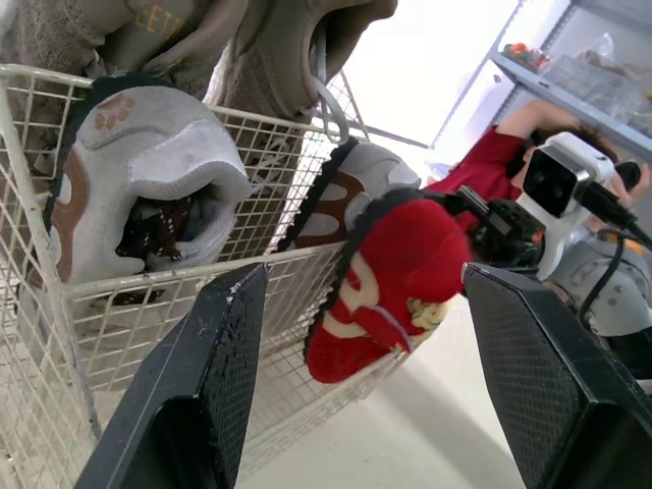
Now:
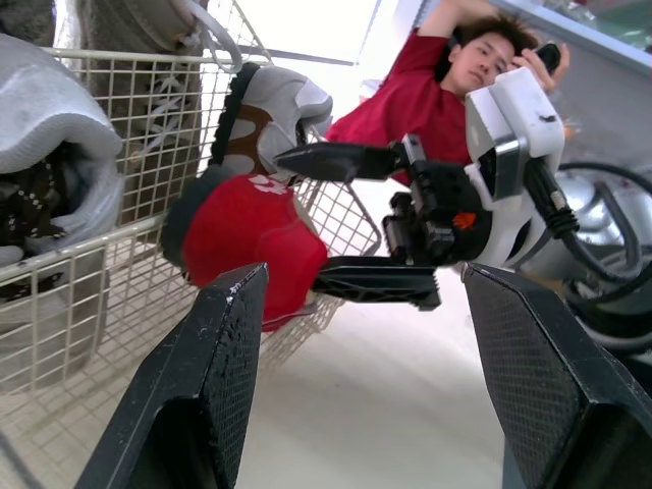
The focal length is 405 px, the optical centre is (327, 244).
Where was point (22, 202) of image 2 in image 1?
[160, 224]
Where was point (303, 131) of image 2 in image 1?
[388, 206]
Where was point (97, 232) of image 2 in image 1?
[205, 262]
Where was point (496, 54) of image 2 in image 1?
hidden
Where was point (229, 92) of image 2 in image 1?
[328, 159]
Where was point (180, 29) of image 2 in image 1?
[304, 102]
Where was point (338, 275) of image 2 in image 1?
moved
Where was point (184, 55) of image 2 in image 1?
[300, 123]
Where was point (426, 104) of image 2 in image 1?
[494, 197]
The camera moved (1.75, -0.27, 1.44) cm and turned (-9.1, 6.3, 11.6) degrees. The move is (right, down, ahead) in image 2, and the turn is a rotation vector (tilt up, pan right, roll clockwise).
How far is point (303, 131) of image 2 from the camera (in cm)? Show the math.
Match in image 1: (388, 206)
Lens distortion: small
Without the rotation = (388, 206) rotated by (9.1, -6.3, -11.6) degrees = (329, 133)
Parallax in x = 329 - 303 = 26 px
Pixels from centre = 329 - 327 = 2 px
Depth = (focal length * move right - pixels from centre * move ahead) / parallax = (405 * 1.75 - 2 * 1.44) / 26 = (708.75 - 2.88) / 26 = 705.87 / 26 = 27.1 cm
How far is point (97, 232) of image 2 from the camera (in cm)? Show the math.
Match in image 1: (205, 262)
Lens distortion: small
Without the rotation = (205, 262) rotated by (9.1, -6.3, -11.6) degrees = (155, 227)
Parallax in x = 155 - 97 = 58 px
Pixels from centre = 155 - 327 = -172 px
Depth = (focal length * move right - pixels from centre * move ahead) / parallax = (405 * 1.75 - (-172) * 1.44) / 58 = (708.75 - (-247.68)) / 58 = 956.43 / 58 = 16.5 cm
